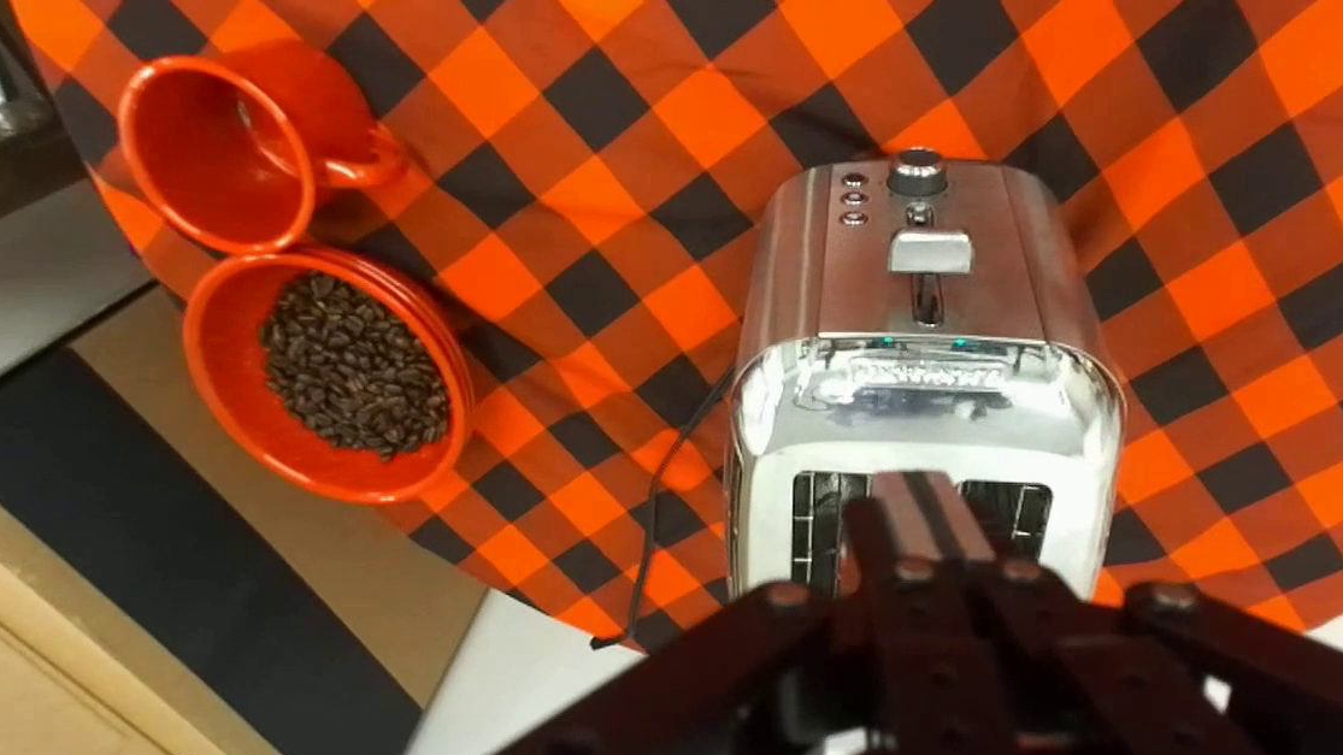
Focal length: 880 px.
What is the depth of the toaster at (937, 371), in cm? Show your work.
Physical size: about 14.5 cm
Endpoints: (736, 373), (1112, 371)
Size in the image = sqrt((1112 - 736)^2 + (373 - 371)^2) = 376 px
Depth = focal length * physical size / size in the image = 880 * 14.5 / 376 = 33.9 cm
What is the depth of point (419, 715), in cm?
107.0
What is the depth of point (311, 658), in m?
0.945
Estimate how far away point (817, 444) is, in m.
0.336
